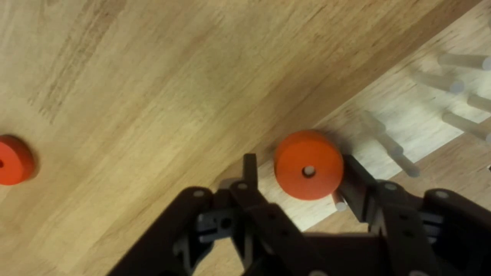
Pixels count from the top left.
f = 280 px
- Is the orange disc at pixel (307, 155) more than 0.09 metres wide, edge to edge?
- nope
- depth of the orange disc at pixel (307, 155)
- about 0.150 metres
